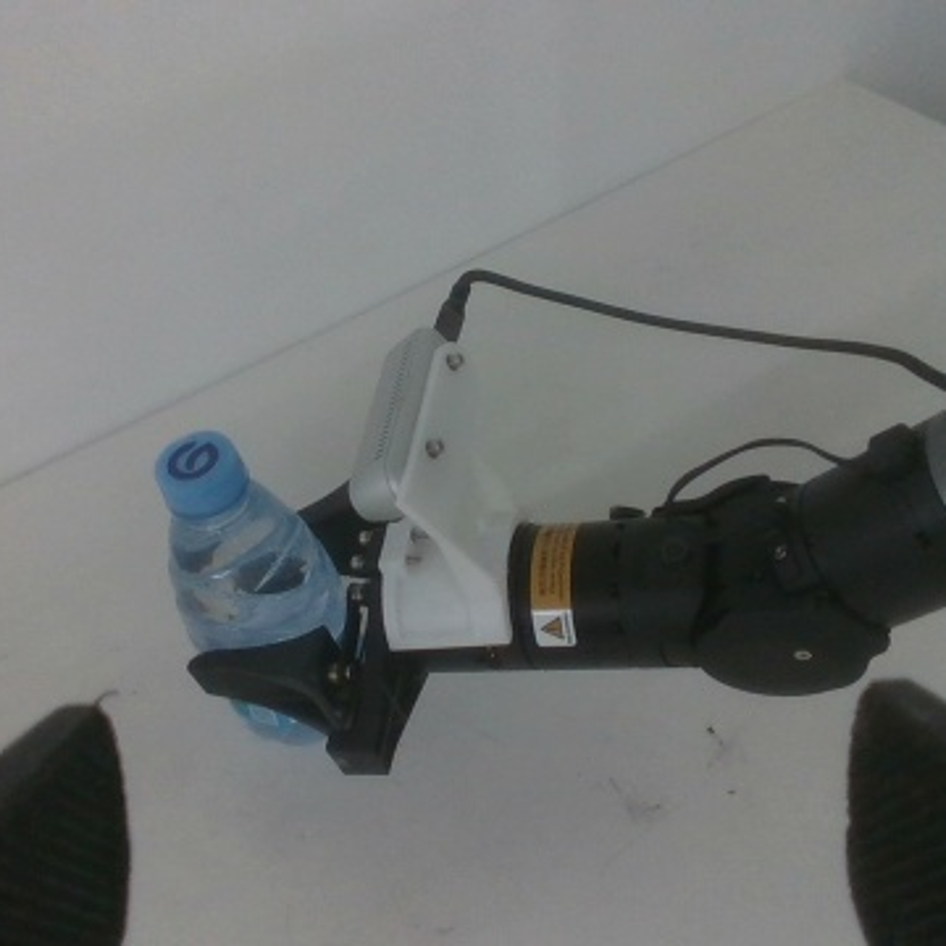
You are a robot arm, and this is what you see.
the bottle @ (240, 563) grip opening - 2 in
